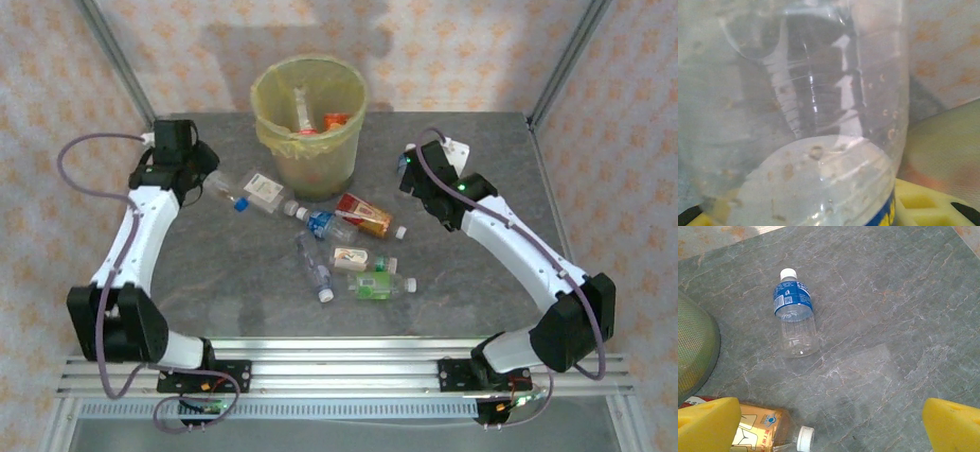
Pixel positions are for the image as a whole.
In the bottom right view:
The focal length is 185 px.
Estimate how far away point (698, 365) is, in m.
0.294
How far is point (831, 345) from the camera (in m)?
0.327
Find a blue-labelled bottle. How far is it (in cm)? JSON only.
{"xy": [793, 318], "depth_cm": 28.2}
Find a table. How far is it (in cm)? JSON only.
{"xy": [829, 428], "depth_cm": 28.1}
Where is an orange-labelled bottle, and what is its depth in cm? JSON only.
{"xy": [758, 433], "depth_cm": 22.6}
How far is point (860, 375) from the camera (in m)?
0.305
